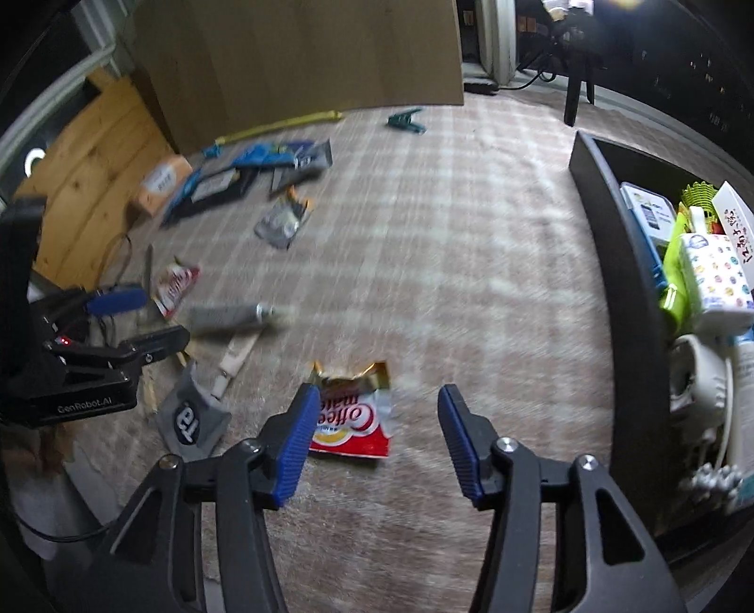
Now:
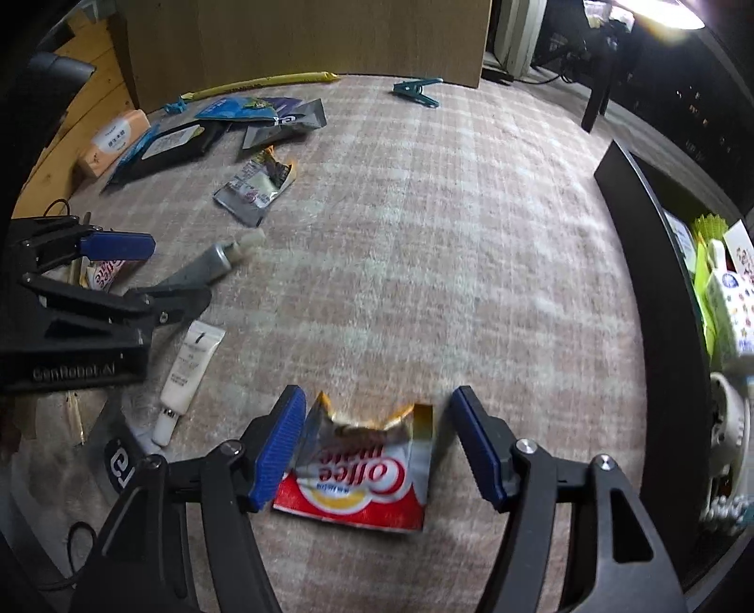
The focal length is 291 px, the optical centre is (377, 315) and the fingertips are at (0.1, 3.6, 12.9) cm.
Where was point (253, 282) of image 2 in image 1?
[285, 288]
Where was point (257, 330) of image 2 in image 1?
[288, 319]
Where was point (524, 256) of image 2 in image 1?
[484, 249]
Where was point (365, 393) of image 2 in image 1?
[357, 355]
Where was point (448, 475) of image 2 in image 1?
[413, 414]
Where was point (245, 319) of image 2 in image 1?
[280, 312]
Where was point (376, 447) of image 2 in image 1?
[354, 396]
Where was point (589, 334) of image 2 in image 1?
[543, 306]
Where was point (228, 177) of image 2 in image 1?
[263, 213]
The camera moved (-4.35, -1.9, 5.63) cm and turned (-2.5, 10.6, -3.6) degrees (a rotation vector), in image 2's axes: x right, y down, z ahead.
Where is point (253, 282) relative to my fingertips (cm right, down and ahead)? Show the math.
Same point in image 1: (285, 288)
Lens distortion: too large to triangulate
Estimated depth ≈ 14.8 cm
Right of the camera ≈ -6.8 cm
Down from the camera ≈ -1.8 cm
Offset = (right, down, depth) - fingertips = (-6.8, -1.8, 14.8) - (0.1, 3.6, 12.9) = (-6.9, -5.4, 1.9) cm
Is that point where the fingertips would close? no
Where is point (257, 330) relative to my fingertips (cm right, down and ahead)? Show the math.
Same point in image 1: (288, 319)
Lens distortion: small
With the camera's turn undone = (288, 319) rotated by (2.5, -10.6, 3.6) degrees = (225, 298)
Disparity in x = 225 - 257 = -32 px
Pixels from centre = 225 - 377 = -152 px
Depth = (focal length * move right - pixels from centre * move ahead) / disparity = (291 * (-4.35) - (-152) * 5.63) / (-32) = (-1265.85 - (-855.76)) / (-32) = -410.09 / (-32) = 12.8 cm
Right of the camera ≈ -5.7 cm
Down from the camera ≈ 0.7 cm
Offset = (right, down, depth) - fingertips = (-5.7, 0.7, 12.8) - (0.1, 3.6, 12.9) = (-5.8, -2.9, -0.1) cm
Is that point where the fingertips would close? no
